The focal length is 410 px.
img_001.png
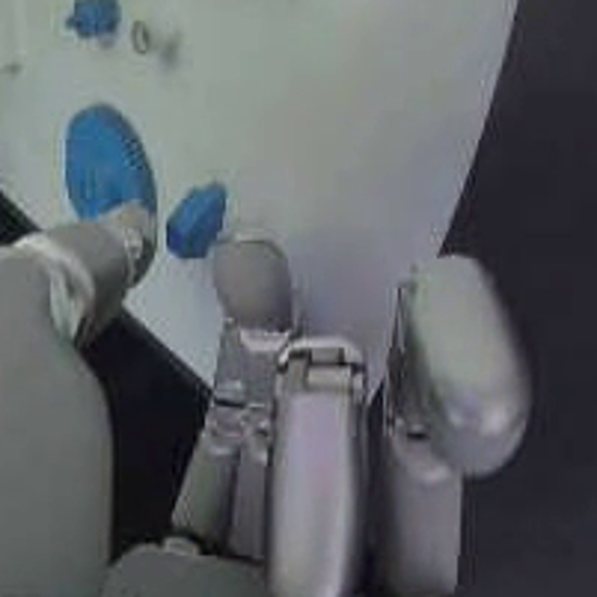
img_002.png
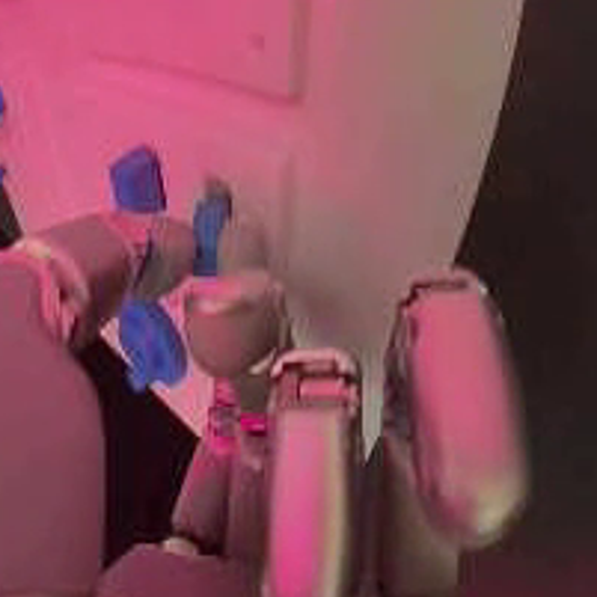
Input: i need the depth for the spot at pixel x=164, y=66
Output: 12.6 cm
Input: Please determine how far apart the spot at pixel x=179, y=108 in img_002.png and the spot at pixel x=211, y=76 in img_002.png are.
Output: 2.4 cm
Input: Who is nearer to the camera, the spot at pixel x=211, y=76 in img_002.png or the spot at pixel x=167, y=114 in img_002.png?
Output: the spot at pixel x=211, y=76 in img_002.png
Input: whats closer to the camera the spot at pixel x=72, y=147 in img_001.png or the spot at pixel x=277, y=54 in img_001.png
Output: the spot at pixel x=277, y=54 in img_001.png
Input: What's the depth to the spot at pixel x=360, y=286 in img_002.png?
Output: 13.1 cm
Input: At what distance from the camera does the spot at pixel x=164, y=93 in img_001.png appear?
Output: 15.8 cm
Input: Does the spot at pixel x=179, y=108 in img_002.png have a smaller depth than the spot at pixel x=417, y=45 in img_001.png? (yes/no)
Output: no
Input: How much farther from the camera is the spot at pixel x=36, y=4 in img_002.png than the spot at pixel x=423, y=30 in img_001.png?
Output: 4.2 cm
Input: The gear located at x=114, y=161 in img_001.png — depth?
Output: 17.9 cm
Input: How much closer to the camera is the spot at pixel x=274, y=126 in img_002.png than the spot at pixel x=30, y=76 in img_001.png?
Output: 8.1 cm
